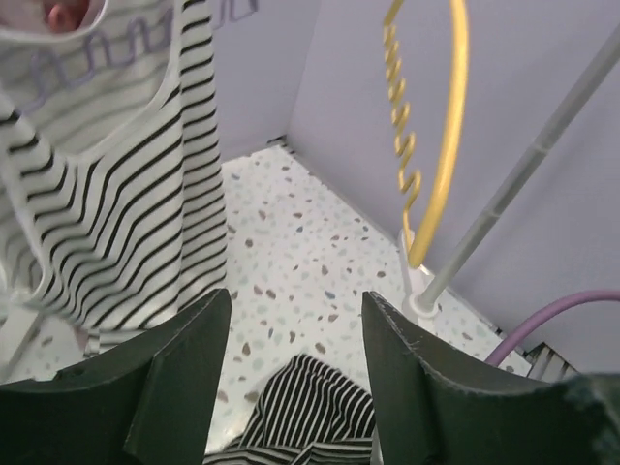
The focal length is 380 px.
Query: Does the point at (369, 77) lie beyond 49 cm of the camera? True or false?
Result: True.
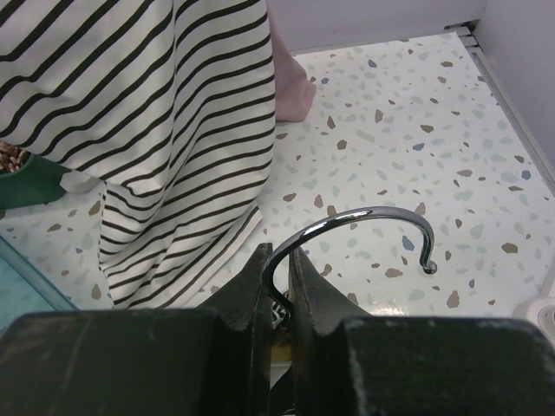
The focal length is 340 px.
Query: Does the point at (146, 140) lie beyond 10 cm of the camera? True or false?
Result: True.
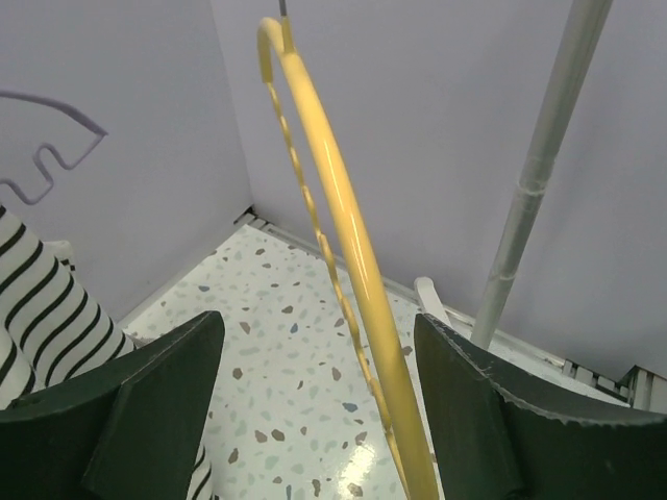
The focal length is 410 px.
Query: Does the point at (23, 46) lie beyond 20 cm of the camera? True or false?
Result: True.
